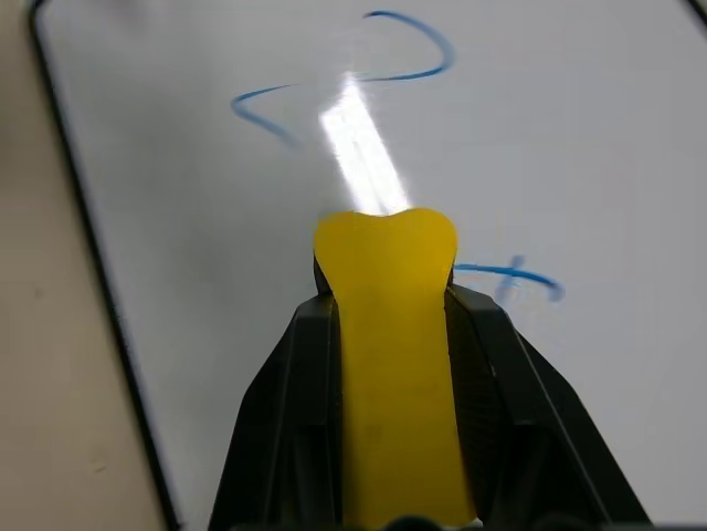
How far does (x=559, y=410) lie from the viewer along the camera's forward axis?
62 mm

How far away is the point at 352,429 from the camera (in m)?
0.08

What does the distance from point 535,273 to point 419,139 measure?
55mm

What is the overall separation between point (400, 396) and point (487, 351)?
21 millimetres

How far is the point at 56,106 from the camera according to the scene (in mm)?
149

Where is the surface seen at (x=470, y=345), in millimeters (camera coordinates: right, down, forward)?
(21, 13, 73)

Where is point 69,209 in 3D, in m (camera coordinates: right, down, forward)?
(-0.091, -0.018, 0.140)

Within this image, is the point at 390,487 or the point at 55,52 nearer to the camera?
the point at 390,487

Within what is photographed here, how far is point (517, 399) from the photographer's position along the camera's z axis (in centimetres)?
6.3

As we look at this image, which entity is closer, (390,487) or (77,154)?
(390,487)

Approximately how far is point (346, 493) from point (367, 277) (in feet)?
0.13

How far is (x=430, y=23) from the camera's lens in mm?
147

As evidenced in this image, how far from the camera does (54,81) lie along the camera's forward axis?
0.483ft

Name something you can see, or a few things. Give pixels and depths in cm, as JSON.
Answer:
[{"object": "eraser", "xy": [393, 355], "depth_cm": 8.5}]

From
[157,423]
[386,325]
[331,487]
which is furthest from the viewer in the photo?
[157,423]

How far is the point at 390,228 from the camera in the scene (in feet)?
0.32

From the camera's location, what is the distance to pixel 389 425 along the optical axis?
3.09 inches

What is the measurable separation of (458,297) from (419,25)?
0.354 ft
